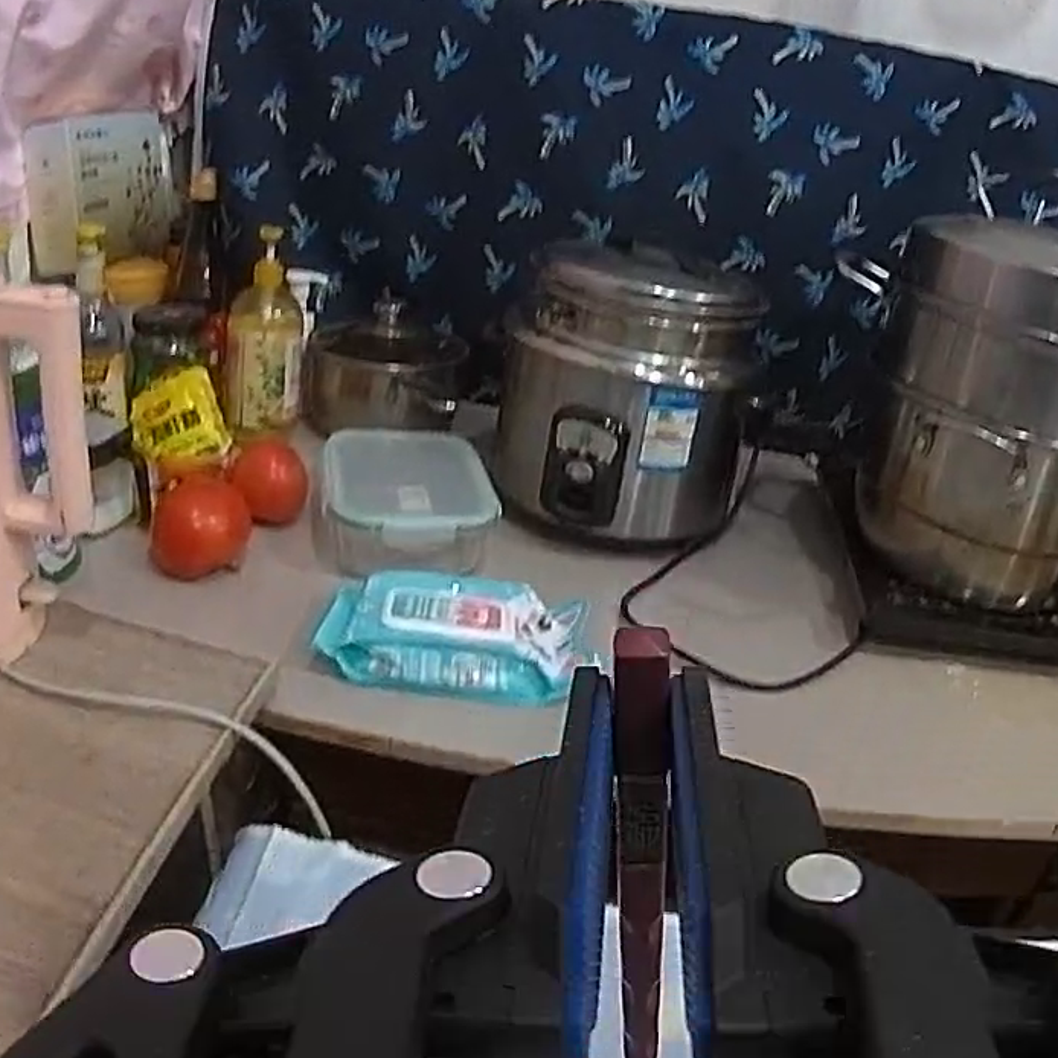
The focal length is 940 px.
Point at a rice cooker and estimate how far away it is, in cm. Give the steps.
Pixel: (633, 371)
Edge pixels: (503, 382), (751, 407)
Apparent span = √((751 − 503)² + (407 − 382)²) = 249 px
Physical span ≈ 23.2 cm
Depth = focal length × physical span / apparent span = 940 × 23.2 / 249 = 87.6 cm
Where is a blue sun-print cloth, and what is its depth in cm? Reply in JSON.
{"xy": [429, 136], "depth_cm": 104.4}
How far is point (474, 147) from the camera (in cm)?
104.6
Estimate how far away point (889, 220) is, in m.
1.04
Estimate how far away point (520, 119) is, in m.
1.03
